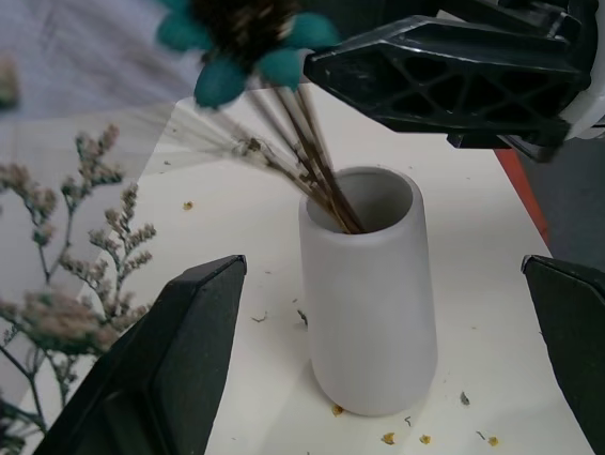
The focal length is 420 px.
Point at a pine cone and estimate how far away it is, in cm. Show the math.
Location: (246, 15)
Endpoints: (205, 26), (288, 26)
Size in pixels = 288 − 205 = 83 px
True size ≈ 2.0 cm
Depth = focal length × true size ÷ size in pixels = 420 × 2.0 ÷ 83 = 10.1 cm
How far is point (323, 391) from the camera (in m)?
0.27
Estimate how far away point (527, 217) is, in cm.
37.1
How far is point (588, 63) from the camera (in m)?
0.11
